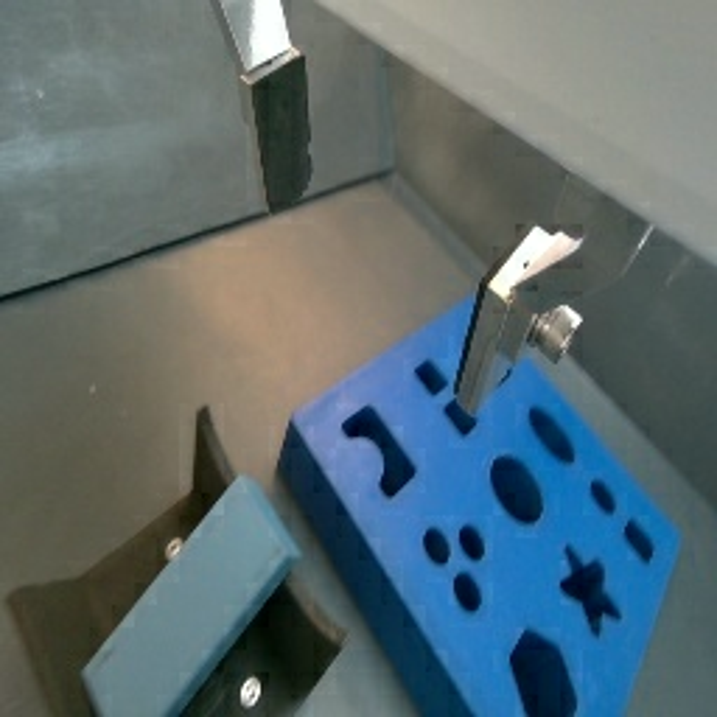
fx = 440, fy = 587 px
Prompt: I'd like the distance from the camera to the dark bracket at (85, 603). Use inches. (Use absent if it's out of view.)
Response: The dark bracket at (85, 603) sits about 9.2 inches away.

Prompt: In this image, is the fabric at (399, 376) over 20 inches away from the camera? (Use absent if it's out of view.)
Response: absent

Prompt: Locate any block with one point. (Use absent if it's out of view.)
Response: (191, 597)

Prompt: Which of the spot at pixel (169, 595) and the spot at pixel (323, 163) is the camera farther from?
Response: The spot at pixel (323, 163) sits farther back.

